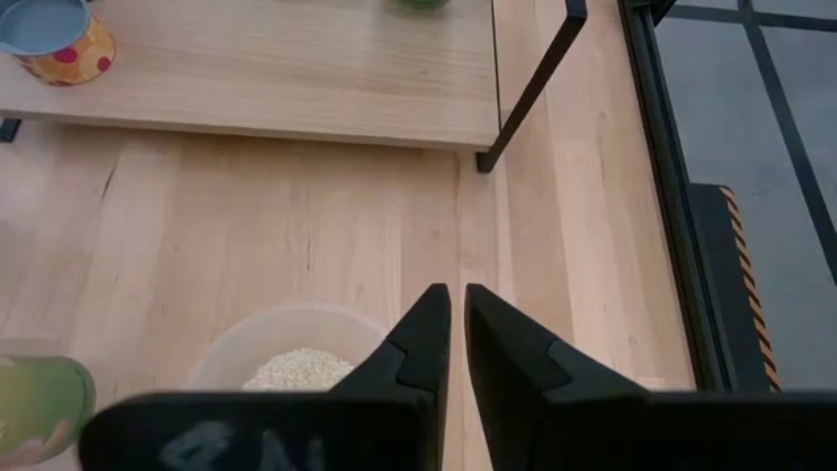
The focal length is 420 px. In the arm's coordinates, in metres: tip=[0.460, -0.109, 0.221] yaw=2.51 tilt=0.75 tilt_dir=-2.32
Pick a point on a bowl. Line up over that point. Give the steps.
Bowl: at (323, 327)
Going straight down, the gripper lands at: (400, 372)
Error right in the image ~ -0.057 m
Error up in the image ~ 0.027 m
Image right, in the arm's axes = (cos(yaw), sin(yaw)) = (cos(2.51), sin(2.51)) = (-0.807, 0.590)
Image up, in the arm's axes = (-sin(yaw), cos(yaw)) = (-0.590, -0.807)
Move = error right * image right + error up * image up = -0.057 * (-0.807, 0.590) + 0.027 * (-0.590, -0.807) = (0.030, -0.055) m
New position = tip + move = (0.460, -0.109) + (0.030, -0.055) = (0.490, -0.164) m
Length of the move = sqrt(0.030**2 + (-0.055)**2) = 0.063 m
Lined up to begin with (within 0.02 m)? 0.063 >= 0.02, so no
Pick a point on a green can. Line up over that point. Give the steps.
Green can: at (47, 390)
Going straight down, the gripper lands at: (400, 372)
Error right in the image ~ -0.214 m
Error up in the image ~ -0.018 m
Image right, in the arm's axes = (cos(yaw), sin(yaw)) = (cos(2.51), sin(2.51)) = (-0.807, 0.590)
Image up, in the arm's axes = (-sin(yaw), cos(yaw)) = (-0.590, -0.807)
Move = error right * image right + error up * image up = -0.214 * (-0.807, 0.590) + (-0.018) * (-0.590, -0.807) = (0.183, -0.112) m
New position = tip + move = (0.460, -0.109) + (0.183, -0.112) = (0.643, -0.221) m
Length of the move = sqrt(0.183**2 + (-0.112)**2) = 0.215 m
Lined up to begin with (within 0.02 m)? 0.215 >= 0.02, so no
